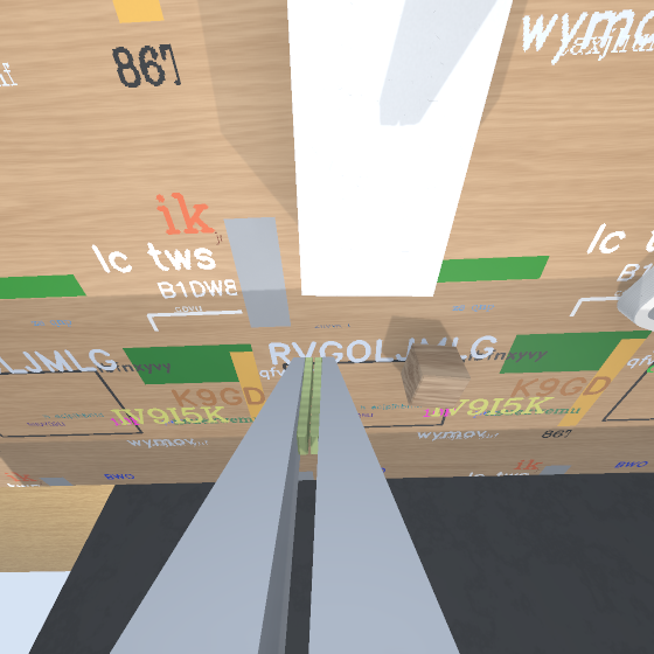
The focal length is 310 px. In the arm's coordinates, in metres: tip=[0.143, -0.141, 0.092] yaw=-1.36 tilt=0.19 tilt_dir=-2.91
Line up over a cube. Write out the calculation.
Cube: at (433, 376)
Spot straight below the gripper: (317, 278)
Error right in the picture ≈ 0.080 m
Error up in the picture ≈ -0.102 m
Picture right, in the arm's axes = (cos(yaw), sin(yaw)) = (cos(-1.36), sin(-1.36)) = (0.209, -0.978)
Picture up, in the arm's axes = (-sin(yaw), cos(yaw)) = (0.978, 0.209)
Move = error right × picture right + error up × picture up = 0.080 × (0.209, -0.978) + (-0.102) × (0.978, 0.209) = (-0.083, -0.100) m
Target = tip + move = (0.143, -0.141) + (-0.083, -0.100) = (0.060, -0.241) m
Length of the move = √((-0.083)² + (-0.100)²) = 0.130 m
Lined up already (within 0.02 m)? 0.130 ≥ 0.02, so no
